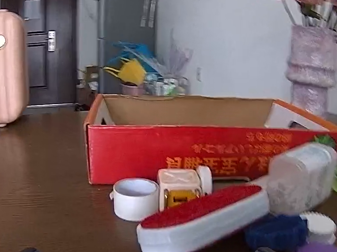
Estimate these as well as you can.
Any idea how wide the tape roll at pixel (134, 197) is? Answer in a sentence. Edge to edge, the tape roll at pixel (134, 197) spans 4.2 centimetres.
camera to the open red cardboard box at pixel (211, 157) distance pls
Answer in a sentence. In camera coordinates, the open red cardboard box at pixel (211, 157) has a depth of 36.2 centimetres.
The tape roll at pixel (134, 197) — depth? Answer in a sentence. The estimated depth of the tape roll at pixel (134, 197) from the camera is 29.5 centimetres.
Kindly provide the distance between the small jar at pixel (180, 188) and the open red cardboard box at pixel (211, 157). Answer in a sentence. The straight-line distance between the small jar at pixel (180, 188) and the open red cardboard box at pixel (211, 157) is 7.7 centimetres.
